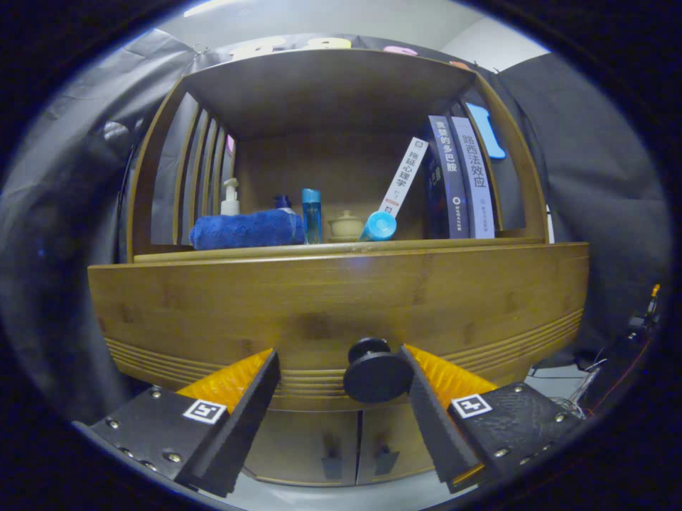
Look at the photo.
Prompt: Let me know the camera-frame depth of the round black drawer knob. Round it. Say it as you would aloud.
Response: eleven centimetres

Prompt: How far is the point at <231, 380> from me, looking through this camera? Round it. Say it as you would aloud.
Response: ten centimetres

